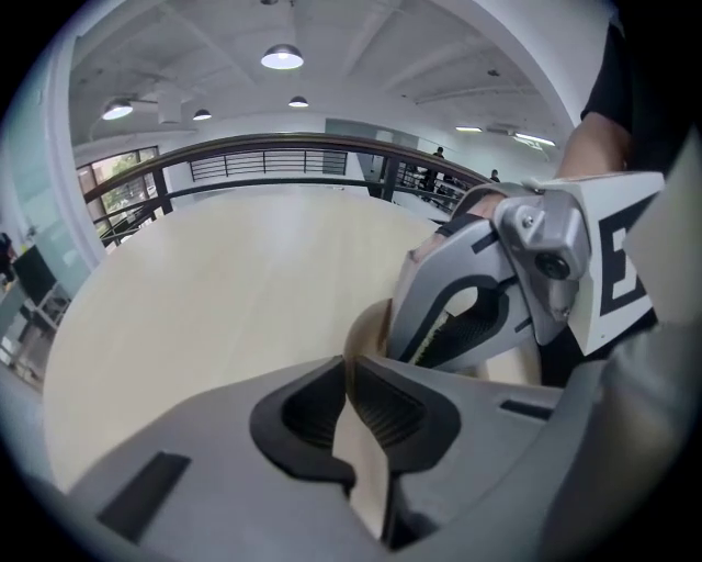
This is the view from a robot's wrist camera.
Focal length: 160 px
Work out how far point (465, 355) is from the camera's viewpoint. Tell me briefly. Measured from the camera, point (465, 355) is 9.4 cm away.
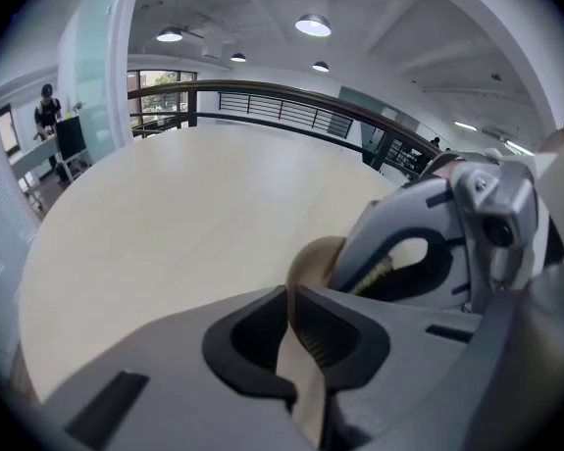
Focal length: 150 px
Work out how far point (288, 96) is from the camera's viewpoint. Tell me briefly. Measured from the camera, point (288, 96) is 63.7 cm away.
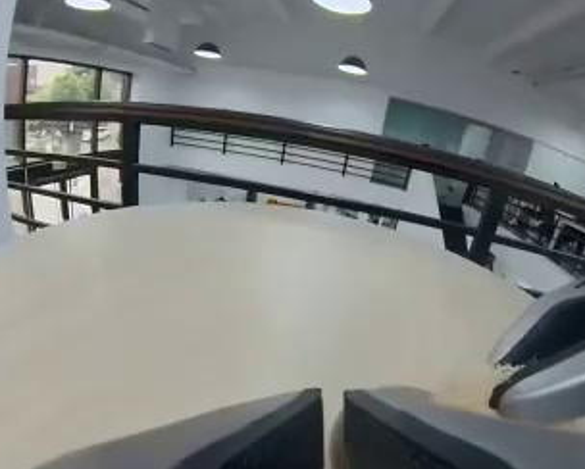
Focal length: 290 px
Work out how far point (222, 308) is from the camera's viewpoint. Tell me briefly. Measured from the camera, point (222, 308) is 34.0 cm away.
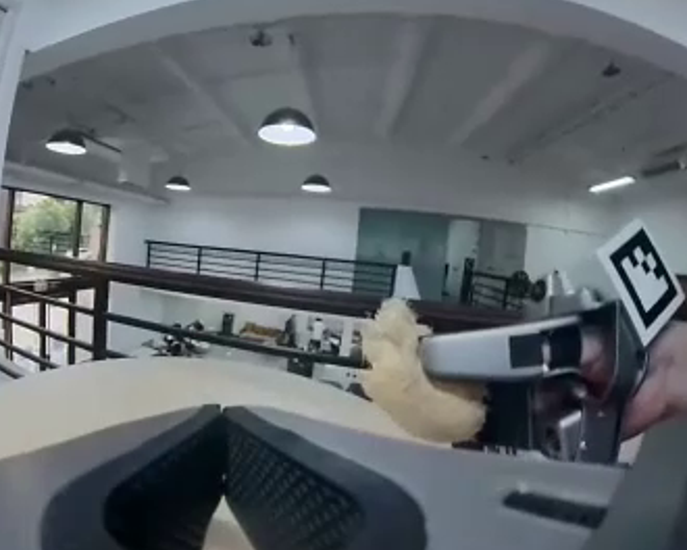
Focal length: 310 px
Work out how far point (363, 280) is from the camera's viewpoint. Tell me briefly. Measured from the camera, point (363, 280) is 665.3 cm away.
